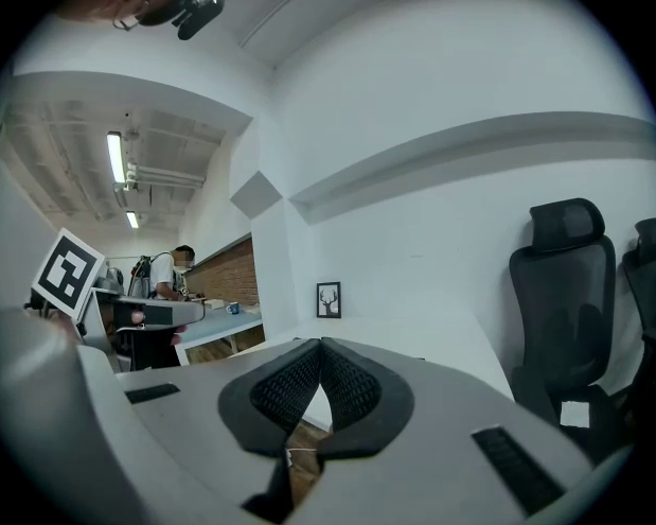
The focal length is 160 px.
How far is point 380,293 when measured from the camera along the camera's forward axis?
2.487 feet

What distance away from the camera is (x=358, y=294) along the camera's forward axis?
2.709 feet

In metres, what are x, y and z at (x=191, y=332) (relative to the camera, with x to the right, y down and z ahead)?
(-0.893, 0.467, 0.809)

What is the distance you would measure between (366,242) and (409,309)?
382 millimetres

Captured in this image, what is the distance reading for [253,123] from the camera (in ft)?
2.63

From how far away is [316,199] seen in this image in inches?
37.48

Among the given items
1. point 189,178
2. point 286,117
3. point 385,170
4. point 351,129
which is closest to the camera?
point 351,129

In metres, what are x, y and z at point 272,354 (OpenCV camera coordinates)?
(-0.033, 0.055, 0.086)

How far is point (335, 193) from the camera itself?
2.863ft

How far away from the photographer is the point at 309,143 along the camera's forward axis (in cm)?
75.6

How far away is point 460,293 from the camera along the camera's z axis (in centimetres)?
55.4

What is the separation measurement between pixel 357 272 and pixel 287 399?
771 millimetres

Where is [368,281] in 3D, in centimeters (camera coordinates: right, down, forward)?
(20.3, 9.7, 79.4)

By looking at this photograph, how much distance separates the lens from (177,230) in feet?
13.19

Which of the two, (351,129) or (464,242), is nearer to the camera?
(464,242)

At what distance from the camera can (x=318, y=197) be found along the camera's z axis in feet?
3.07

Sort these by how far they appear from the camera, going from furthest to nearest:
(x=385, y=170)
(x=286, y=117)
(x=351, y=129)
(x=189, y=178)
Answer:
1. (x=189, y=178)
2. (x=286, y=117)
3. (x=385, y=170)
4. (x=351, y=129)

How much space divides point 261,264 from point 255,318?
415 millimetres

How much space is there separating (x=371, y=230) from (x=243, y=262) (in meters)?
1.37

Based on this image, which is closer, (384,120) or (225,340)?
(384,120)

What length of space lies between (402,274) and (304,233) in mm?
591

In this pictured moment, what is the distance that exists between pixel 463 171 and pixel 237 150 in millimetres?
1361

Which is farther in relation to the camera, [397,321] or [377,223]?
[377,223]
